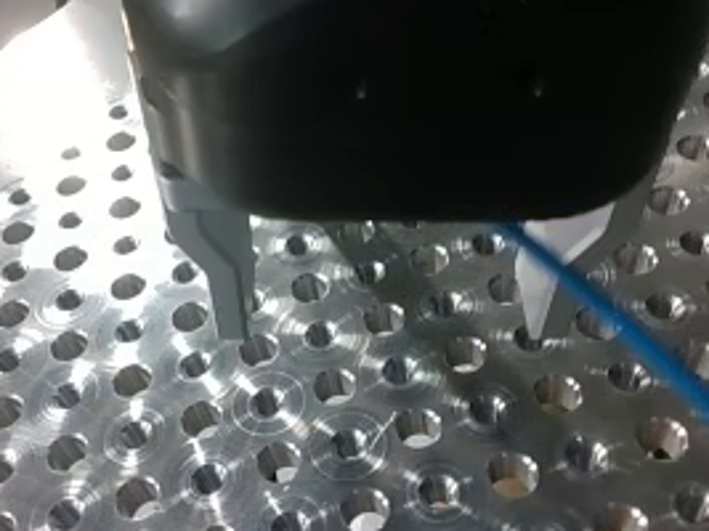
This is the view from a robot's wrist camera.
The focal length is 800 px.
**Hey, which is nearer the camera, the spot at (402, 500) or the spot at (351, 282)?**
spot at (402, 500)

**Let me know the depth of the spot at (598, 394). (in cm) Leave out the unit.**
15.9

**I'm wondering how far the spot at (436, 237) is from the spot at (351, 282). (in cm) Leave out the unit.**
2.3

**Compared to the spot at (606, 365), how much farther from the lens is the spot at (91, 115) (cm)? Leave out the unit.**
7.8

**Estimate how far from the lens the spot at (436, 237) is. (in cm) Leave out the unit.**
19.1

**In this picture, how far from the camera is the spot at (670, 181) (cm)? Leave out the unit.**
19.4

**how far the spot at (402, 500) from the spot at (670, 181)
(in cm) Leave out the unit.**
10.2

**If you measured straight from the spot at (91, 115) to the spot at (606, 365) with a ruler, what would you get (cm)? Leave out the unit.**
16.4

